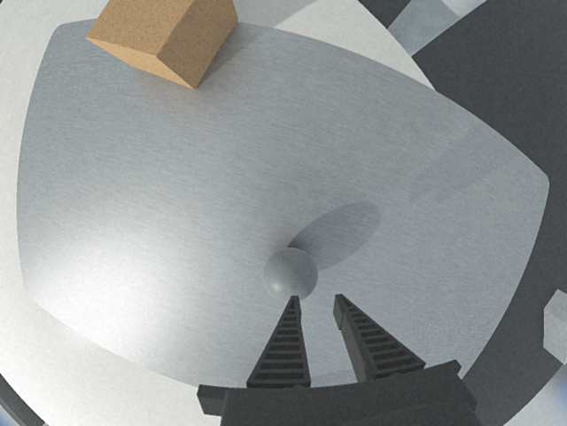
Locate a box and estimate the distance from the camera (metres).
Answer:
(165,35), 0.099 metres

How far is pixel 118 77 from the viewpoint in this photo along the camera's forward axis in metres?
0.162

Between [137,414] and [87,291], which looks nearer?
[87,291]

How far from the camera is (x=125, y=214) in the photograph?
0.184m

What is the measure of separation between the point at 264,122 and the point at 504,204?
0.252 m

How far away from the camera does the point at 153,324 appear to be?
0.205 meters

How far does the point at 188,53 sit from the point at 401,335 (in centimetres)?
30.1

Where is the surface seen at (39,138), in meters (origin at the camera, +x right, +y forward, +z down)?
(-0.267, 0.168, -0.081)

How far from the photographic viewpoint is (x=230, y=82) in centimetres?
16.7

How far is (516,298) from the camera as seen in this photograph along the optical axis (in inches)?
41.46

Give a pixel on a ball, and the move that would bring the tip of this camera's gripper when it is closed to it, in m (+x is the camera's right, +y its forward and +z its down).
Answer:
[290,274], offset (-0.015, 0.016, -0.015)

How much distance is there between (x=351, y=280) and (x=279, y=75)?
0.172m

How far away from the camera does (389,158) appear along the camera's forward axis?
0.586 ft

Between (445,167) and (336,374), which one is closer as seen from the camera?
(445,167)

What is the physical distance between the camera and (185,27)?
0.350ft

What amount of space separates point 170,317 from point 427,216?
0.249 m

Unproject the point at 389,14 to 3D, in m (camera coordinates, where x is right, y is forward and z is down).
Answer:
(0.464, 0.771, -0.868)

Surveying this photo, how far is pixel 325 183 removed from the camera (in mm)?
182
